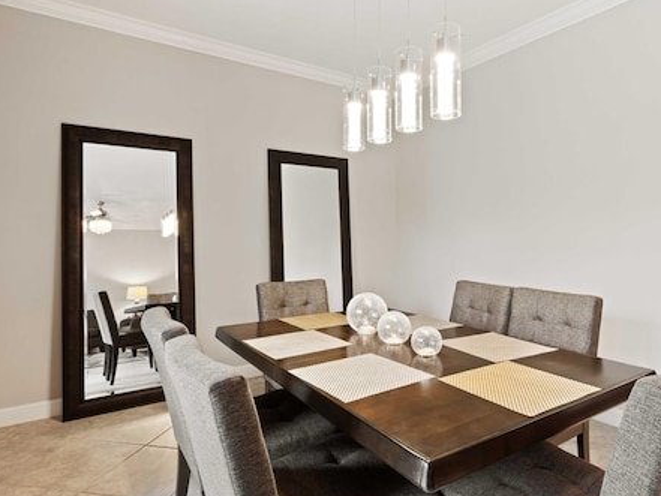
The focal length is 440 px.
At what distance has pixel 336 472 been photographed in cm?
134

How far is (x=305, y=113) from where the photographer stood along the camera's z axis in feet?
12.8

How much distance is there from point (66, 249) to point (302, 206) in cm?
173

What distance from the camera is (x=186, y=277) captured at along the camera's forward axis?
133 inches

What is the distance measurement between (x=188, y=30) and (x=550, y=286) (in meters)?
3.20

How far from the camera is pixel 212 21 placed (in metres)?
3.10

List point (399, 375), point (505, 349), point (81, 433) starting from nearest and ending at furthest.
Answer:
point (399, 375)
point (505, 349)
point (81, 433)

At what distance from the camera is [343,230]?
13.4 feet

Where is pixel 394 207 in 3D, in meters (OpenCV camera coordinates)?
(0.69, -0.42, 4.46)

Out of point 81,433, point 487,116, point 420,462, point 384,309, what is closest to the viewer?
point 420,462

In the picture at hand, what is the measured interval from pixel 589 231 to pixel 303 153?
2.40 metres

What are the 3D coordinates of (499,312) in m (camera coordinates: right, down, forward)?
(0.87, 0.33, 2.16)

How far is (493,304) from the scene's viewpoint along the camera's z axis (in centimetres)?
220

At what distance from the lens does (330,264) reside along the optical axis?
13.2 ft

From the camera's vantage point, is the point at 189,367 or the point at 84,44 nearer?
the point at 189,367

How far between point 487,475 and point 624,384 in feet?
1.62

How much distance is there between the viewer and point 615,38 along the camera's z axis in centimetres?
248

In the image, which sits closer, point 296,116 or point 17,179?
point 17,179

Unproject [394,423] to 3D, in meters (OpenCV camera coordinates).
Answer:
(0.16, 0.42, 1.06)

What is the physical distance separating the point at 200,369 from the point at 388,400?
1.67 ft

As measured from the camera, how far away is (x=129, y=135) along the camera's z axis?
3.20 metres

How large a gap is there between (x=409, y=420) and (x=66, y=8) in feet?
11.0

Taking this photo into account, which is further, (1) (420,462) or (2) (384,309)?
(2) (384,309)
